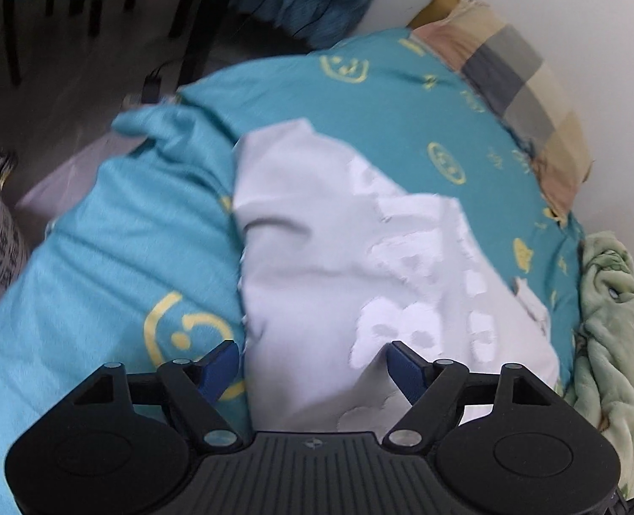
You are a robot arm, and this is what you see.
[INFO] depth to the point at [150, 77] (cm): 60.3
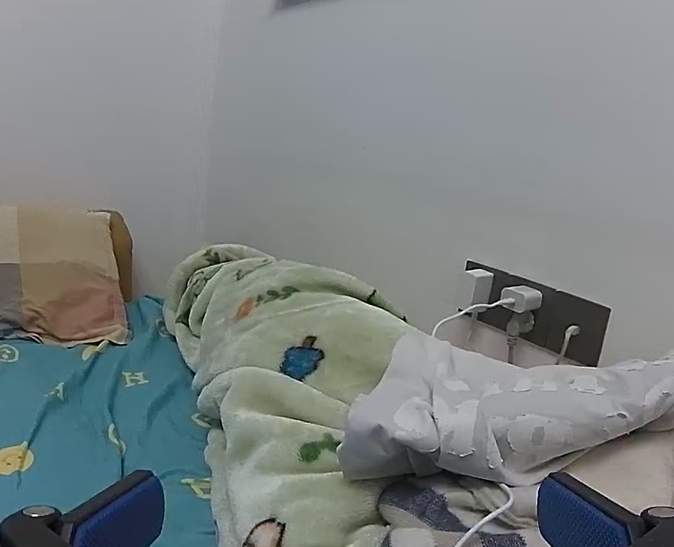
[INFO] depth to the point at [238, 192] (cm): 154.6
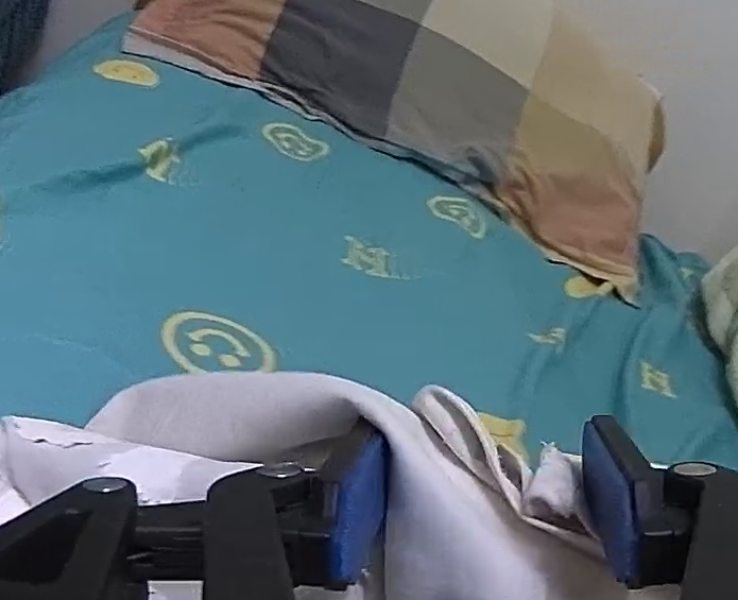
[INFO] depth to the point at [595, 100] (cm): 108.3
